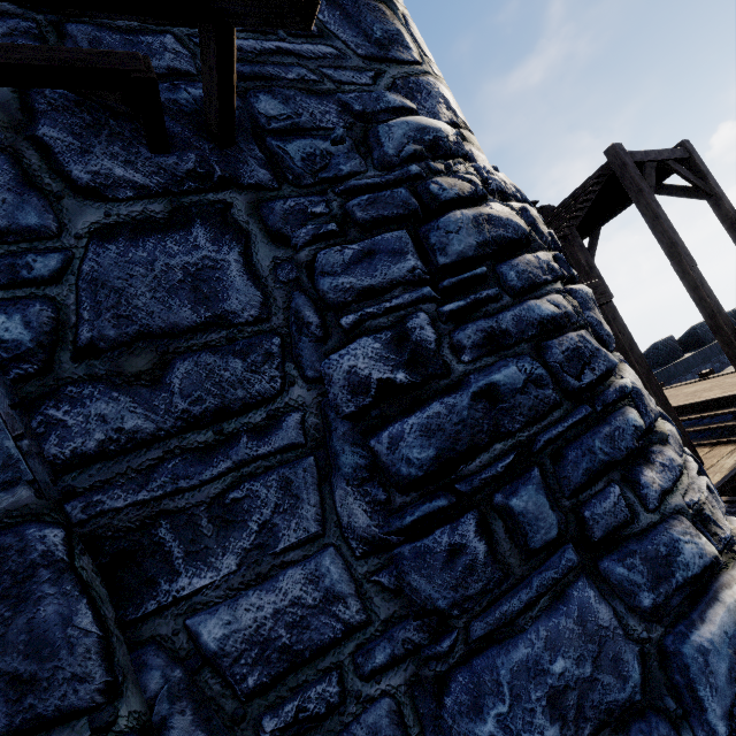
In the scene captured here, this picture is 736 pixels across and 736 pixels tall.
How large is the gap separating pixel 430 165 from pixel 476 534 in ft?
7.22

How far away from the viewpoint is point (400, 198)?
2223mm

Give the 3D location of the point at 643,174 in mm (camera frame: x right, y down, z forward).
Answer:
(6432, -4525, 8594)

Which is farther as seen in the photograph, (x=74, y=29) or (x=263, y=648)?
(x=74, y=29)

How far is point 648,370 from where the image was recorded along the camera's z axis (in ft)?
22.8

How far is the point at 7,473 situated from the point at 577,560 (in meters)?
2.43

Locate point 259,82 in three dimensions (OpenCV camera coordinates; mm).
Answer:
(-696, -1829, 2355)

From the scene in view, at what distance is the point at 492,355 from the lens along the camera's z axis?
79.4 inches

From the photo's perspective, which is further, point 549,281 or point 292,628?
point 549,281

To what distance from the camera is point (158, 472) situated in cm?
151

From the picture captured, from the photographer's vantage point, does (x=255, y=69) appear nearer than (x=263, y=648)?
No

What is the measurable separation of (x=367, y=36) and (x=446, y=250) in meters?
2.08

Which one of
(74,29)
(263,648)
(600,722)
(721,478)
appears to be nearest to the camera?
(263,648)

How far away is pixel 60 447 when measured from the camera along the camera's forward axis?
1.44 meters

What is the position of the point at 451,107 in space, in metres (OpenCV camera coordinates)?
(0.67, -2.10, 2.97)

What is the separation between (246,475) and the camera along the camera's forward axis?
1.62 meters

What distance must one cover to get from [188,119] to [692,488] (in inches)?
143

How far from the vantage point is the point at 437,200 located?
2.28 meters

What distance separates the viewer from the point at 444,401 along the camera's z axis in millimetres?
1800

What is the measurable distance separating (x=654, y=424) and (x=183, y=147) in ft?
10.6

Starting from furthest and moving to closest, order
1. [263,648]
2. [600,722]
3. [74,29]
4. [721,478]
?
[721,478] → [74,29] → [600,722] → [263,648]

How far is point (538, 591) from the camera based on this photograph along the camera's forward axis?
1670 mm

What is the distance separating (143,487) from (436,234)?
6.40 ft
